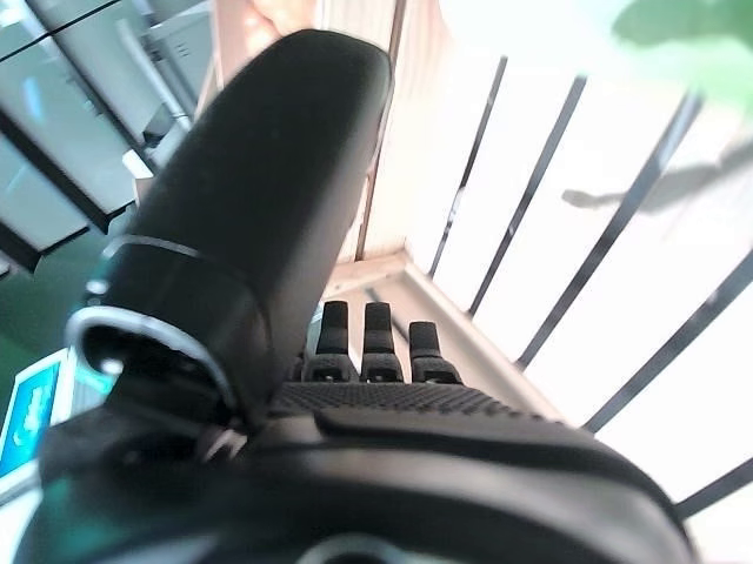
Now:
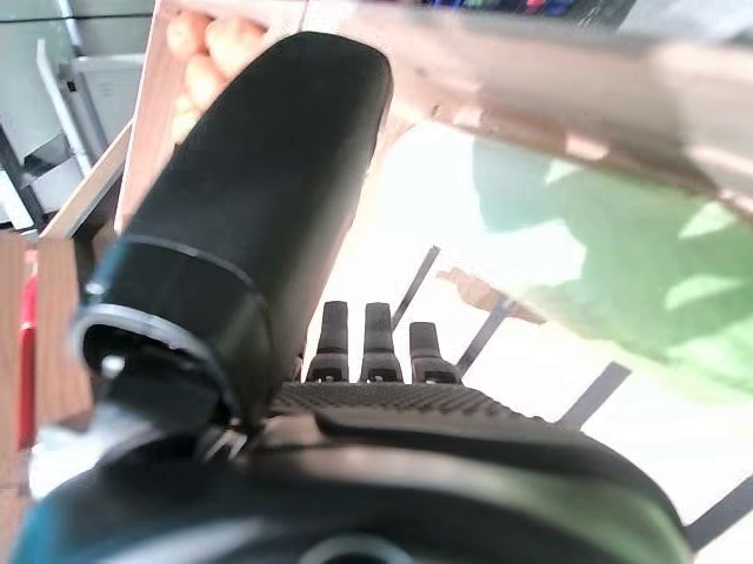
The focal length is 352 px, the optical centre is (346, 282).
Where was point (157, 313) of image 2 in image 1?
on the gripper
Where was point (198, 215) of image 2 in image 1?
on the gripper
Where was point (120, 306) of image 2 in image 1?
on the gripper
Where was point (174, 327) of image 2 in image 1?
on the gripper
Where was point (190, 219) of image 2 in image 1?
on the gripper
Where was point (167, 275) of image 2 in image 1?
on the gripper
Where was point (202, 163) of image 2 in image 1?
on the gripper
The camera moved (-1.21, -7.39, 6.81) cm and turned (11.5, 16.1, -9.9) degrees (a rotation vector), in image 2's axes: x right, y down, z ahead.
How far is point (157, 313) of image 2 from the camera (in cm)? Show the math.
Same point in image 1: it moves with the camera, so can't triangulate
Depth by eye ≈ 4.5 cm
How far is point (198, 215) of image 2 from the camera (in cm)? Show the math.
Same point in image 1: it moves with the camera, so can't triangulate
Depth by eye ≈ 5.3 cm
